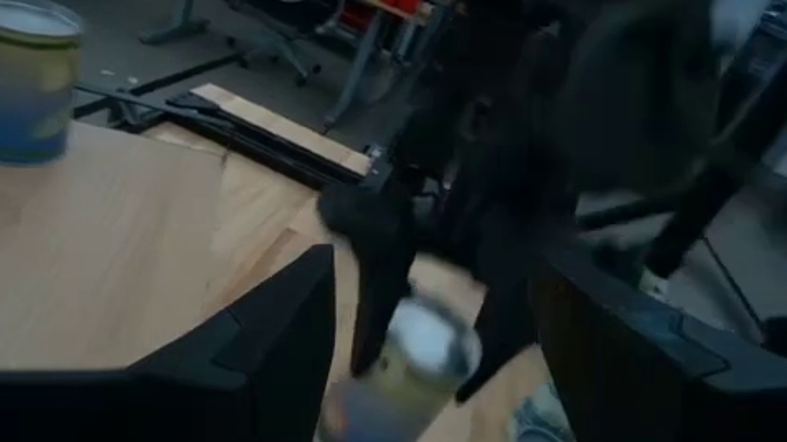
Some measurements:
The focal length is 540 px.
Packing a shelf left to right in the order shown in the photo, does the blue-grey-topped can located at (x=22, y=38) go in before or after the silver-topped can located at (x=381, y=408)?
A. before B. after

A

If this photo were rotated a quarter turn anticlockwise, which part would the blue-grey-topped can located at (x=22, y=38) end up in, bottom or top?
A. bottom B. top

A

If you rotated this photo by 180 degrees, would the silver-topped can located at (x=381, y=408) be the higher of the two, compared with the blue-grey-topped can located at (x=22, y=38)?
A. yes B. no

A

